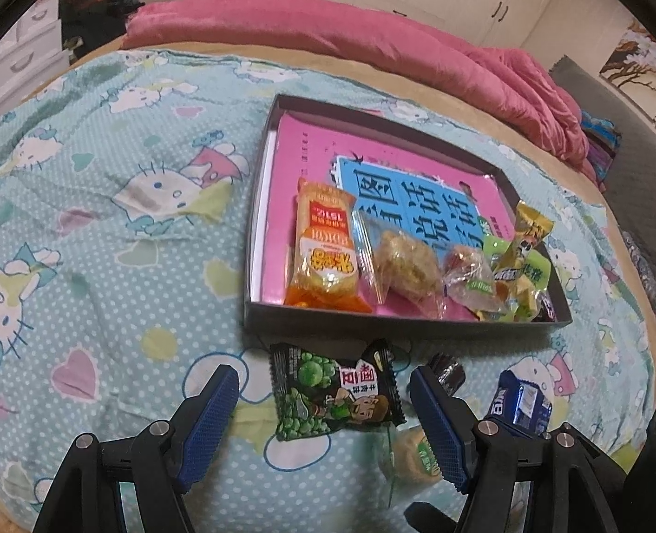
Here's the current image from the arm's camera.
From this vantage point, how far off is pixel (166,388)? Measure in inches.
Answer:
Approx. 4.7in
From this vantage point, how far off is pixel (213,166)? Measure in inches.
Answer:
Approx. 8.2in
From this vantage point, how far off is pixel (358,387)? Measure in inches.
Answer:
Approx. 5.3in
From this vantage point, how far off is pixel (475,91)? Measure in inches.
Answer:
Approx. 22.5in
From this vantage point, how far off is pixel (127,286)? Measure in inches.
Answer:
Approx. 5.5in
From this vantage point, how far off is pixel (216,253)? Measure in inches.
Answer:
Approx. 6.7in
